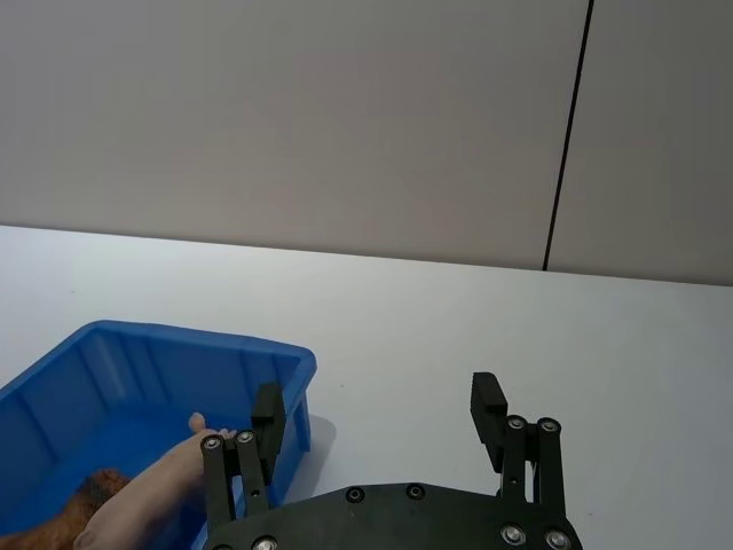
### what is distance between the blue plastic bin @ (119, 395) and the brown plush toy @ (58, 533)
The actual distance between the blue plastic bin @ (119, 395) and the brown plush toy @ (58, 533) is close to 13.1 cm.

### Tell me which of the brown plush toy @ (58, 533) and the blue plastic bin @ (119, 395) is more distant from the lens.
Of the brown plush toy @ (58, 533) and the blue plastic bin @ (119, 395), the more distant from the viewpoint is the blue plastic bin.

